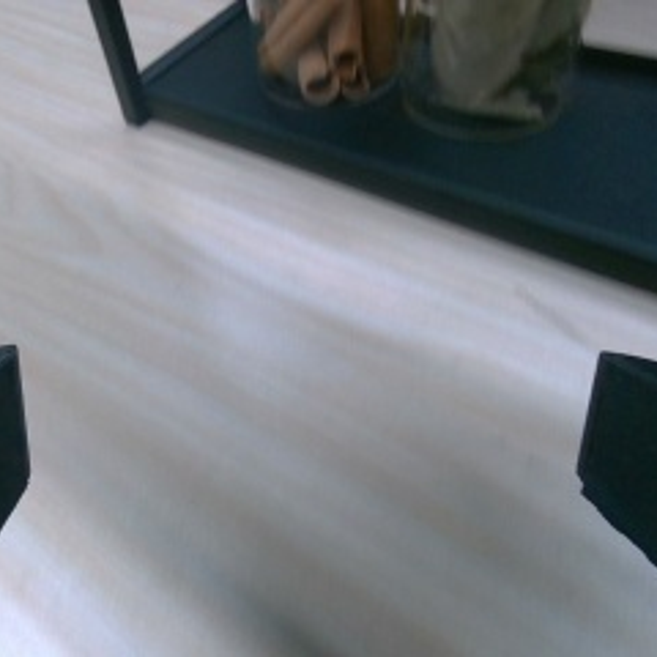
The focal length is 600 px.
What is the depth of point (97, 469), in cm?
18.8
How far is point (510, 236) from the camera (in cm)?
21.4
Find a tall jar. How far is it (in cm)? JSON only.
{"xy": [491, 47], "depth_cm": 20.4}
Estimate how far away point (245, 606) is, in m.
0.158
